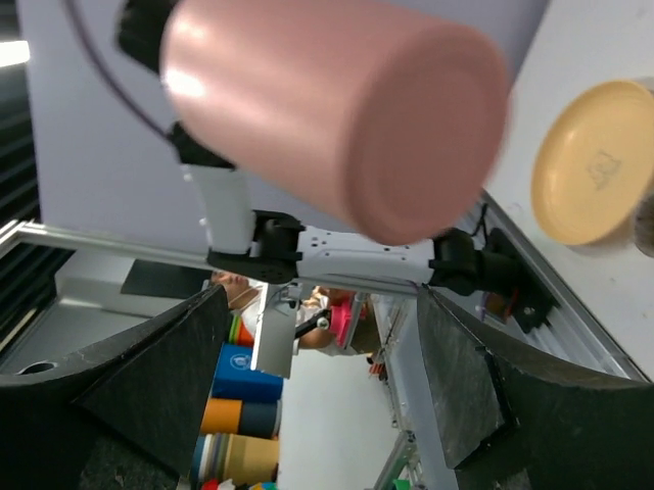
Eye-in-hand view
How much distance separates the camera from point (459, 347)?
9.6 centimeters
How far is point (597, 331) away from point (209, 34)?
50.5 centimeters
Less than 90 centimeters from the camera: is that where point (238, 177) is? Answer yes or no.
Yes
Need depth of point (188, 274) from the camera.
103.6 centimeters
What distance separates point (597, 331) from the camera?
46.2 centimeters
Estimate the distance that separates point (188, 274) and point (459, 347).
102.6 centimeters
